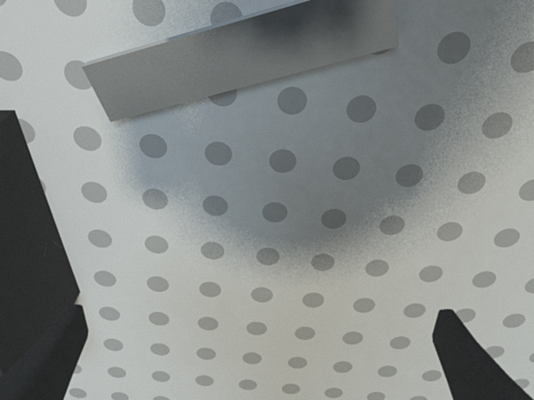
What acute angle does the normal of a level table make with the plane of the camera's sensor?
About 55°.
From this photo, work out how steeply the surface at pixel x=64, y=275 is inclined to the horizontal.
About 90°.
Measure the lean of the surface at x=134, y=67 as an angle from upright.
About 90°.
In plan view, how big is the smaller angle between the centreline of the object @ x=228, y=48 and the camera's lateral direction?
About 16°.
